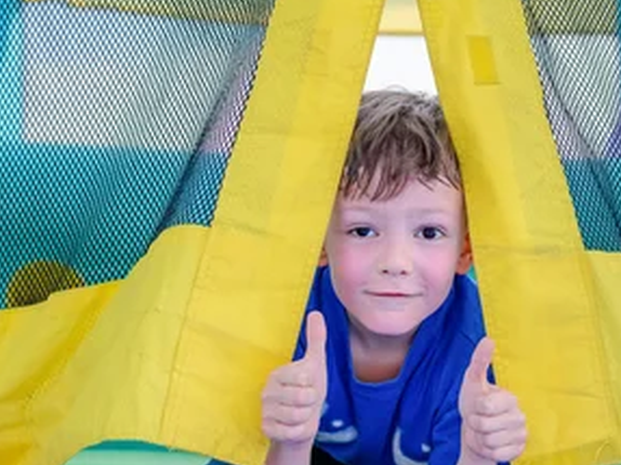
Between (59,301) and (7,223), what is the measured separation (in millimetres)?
82

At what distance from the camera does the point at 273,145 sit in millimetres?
1291

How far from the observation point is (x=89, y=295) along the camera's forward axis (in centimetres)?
136

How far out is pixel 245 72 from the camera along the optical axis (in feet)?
4.38

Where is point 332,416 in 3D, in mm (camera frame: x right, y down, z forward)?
(20, 167, 1420)

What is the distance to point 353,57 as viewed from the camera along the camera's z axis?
1.28 m

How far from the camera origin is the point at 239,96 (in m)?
1.34

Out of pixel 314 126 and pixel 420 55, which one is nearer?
pixel 314 126

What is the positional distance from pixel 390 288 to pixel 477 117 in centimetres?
16

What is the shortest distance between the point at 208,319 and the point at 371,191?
17 cm

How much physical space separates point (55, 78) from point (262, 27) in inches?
7.3

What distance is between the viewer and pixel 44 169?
1.36 m

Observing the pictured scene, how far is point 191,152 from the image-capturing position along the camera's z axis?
1338mm

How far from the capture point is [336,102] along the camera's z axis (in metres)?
1.28

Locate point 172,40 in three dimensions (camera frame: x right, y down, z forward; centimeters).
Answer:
(-12, -16, 135)

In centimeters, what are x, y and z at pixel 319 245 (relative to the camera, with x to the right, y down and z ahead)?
(1, 1, 126)

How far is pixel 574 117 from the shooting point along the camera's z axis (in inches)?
53.7

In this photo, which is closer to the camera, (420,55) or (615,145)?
(615,145)

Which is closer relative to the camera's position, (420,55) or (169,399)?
(169,399)

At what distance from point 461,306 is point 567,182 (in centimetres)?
16

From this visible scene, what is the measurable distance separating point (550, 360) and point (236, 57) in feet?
1.21
